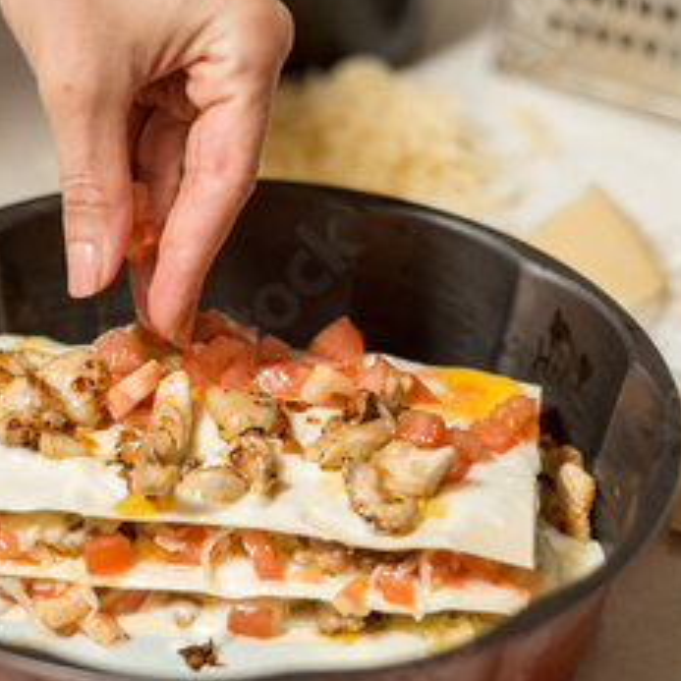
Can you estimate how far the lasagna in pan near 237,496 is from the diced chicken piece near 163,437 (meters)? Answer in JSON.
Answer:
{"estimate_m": 0.026}
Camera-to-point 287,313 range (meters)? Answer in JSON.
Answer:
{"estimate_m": 0.726}
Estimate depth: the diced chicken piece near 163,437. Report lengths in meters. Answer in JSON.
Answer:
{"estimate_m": 0.621}
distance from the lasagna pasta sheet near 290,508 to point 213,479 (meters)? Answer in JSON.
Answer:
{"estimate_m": 0.023}
